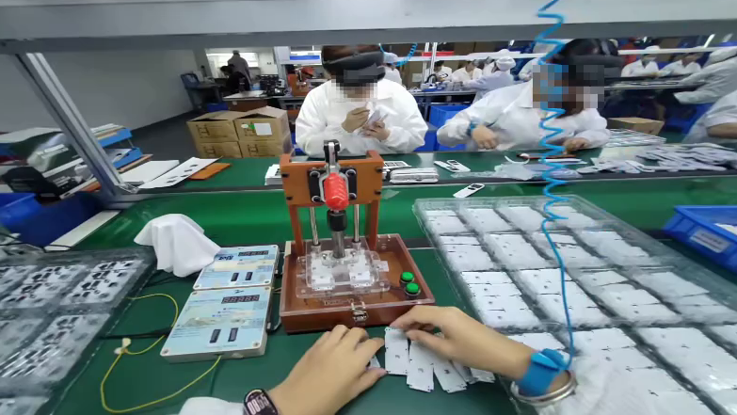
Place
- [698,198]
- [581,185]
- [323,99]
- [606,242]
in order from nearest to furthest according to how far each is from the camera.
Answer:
1. [606,242]
2. [323,99]
3. [581,185]
4. [698,198]

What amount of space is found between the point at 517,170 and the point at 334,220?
31.53 inches

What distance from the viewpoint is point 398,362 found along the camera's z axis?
34.8 centimetres

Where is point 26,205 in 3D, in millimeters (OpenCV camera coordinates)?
(-863, -6, 660)

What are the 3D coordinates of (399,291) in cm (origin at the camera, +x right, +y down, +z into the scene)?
(4.3, 16.2, 43.5)

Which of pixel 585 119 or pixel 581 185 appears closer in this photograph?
pixel 585 119

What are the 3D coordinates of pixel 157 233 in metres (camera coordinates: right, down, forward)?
(-0.333, 0.055, 0.434)

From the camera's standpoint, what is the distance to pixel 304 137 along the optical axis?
1079mm

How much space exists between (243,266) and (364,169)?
0.308 metres

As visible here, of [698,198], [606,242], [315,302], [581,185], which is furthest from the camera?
[698,198]

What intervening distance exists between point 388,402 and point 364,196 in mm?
301

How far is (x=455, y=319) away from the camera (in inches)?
12.73

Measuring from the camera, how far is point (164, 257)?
44.6 centimetres

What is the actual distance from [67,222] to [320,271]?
808 millimetres

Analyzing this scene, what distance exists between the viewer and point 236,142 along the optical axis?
6.543 ft

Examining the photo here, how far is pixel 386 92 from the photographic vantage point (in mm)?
1048

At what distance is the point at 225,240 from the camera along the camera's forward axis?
1.080 meters

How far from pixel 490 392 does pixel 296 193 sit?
14.41 inches

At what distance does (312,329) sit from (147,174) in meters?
0.983

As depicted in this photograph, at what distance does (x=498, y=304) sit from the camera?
0.430 m

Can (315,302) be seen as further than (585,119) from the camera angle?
No

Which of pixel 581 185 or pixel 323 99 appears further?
pixel 581 185

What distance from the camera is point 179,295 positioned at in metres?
0.449
